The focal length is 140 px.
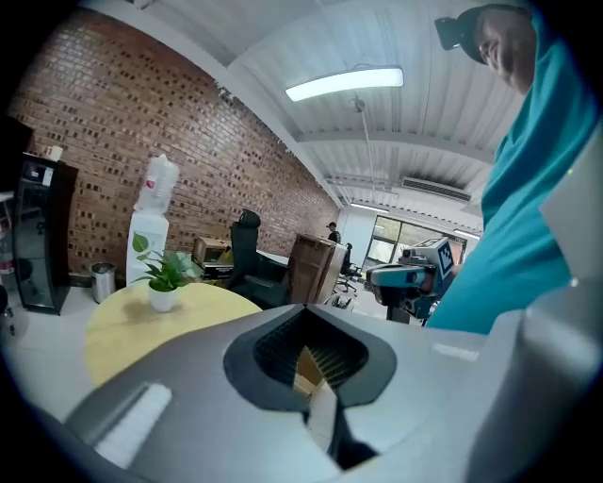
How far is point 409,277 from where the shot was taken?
194mm

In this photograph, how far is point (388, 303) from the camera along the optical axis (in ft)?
0.709

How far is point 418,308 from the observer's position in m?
0.195

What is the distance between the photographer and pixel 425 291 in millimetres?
192

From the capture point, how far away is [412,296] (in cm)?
20.4

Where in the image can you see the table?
(132, 326)
